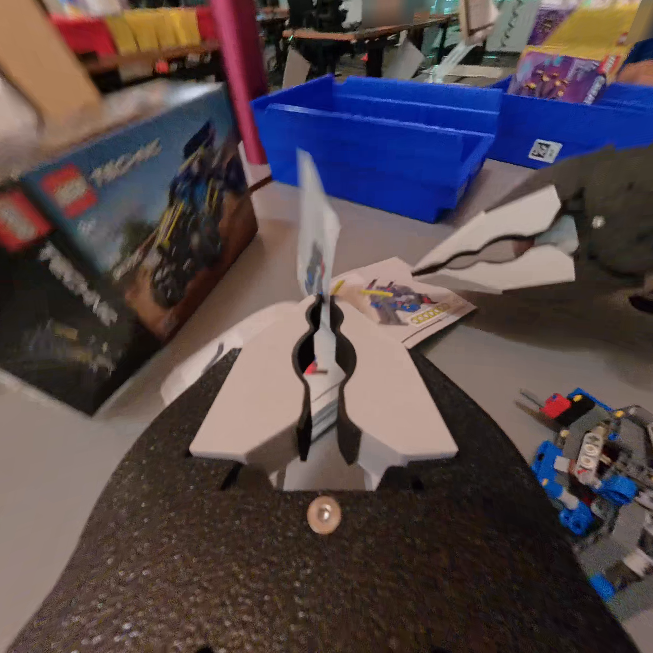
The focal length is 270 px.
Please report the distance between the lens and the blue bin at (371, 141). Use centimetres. 31.6 cm
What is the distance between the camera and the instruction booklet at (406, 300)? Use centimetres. 25.7 cm
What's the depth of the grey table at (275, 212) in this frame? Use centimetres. 38.2 cm
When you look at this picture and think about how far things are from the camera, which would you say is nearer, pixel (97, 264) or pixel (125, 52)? Pixel (97, 264)
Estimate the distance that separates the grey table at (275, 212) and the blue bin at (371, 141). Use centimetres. 14.9 cm
